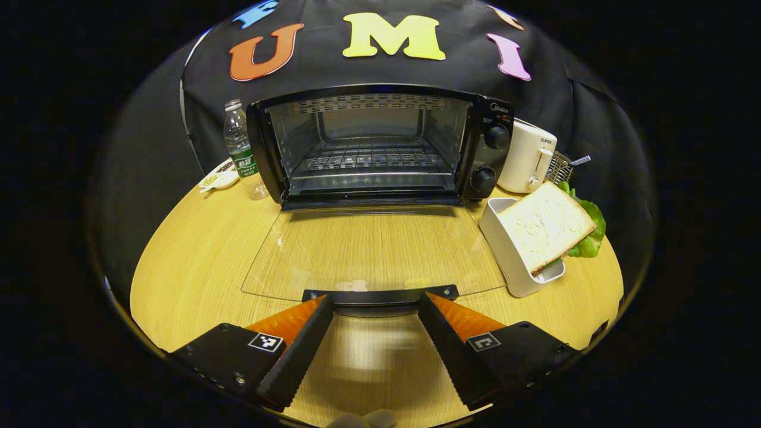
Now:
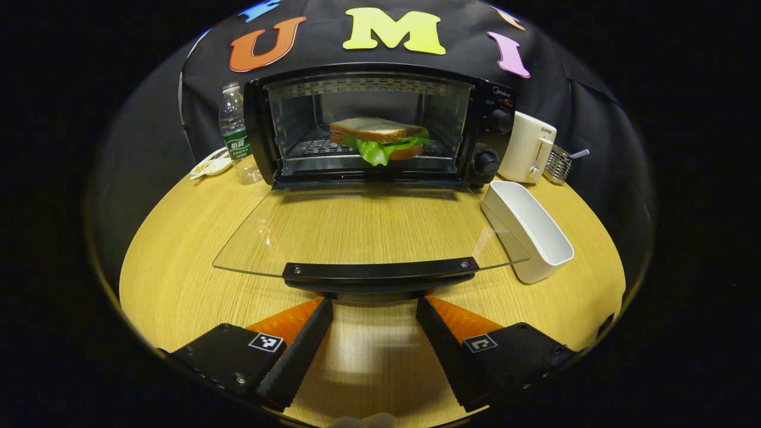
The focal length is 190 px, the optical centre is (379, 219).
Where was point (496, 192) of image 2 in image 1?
[491, 209]
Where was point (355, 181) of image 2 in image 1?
[358, 200]
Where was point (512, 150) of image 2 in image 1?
[511, 162]
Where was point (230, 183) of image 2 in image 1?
[239, 197]
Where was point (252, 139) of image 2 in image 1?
[259, 160]
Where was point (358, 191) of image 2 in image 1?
[361, 209]
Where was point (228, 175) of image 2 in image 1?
[237, 189]
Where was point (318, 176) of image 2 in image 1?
[324, 196]
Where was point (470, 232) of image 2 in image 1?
[465, 248]
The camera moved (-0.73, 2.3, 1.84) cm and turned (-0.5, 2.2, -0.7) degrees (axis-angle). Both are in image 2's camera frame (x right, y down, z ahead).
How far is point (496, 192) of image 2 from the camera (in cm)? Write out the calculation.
Match in image 1: (491, 209)
Lens distortion: too large to triangulate
Depth by eye ≈ 18.9 cm
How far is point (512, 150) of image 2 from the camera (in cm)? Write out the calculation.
Match in image 1: (511, 162)
Lens distortion: too large to triangulate
Depth by eye ≈ 24.5 cm
